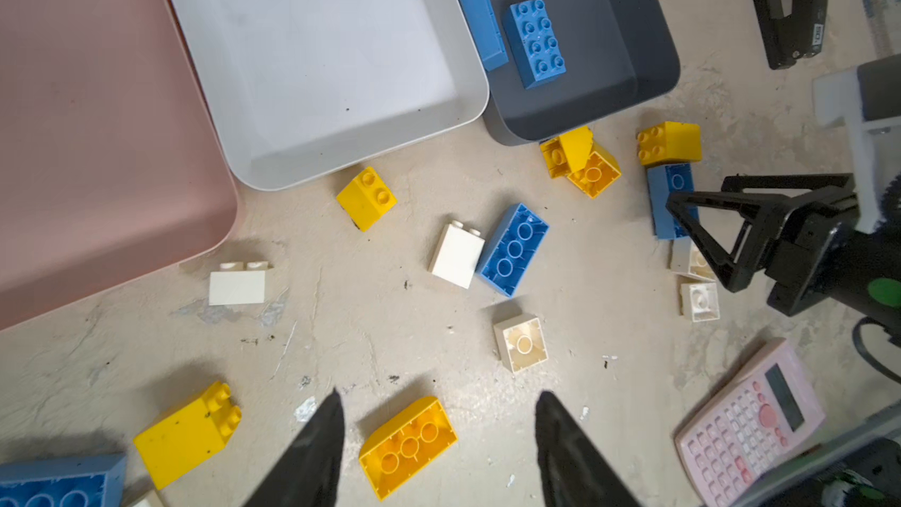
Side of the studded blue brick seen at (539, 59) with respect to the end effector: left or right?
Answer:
right
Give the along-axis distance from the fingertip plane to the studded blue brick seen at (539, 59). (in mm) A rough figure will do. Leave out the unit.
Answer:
256
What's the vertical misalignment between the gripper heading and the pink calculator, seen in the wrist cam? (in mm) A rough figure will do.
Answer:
224 down
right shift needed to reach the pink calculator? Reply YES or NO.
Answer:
YES
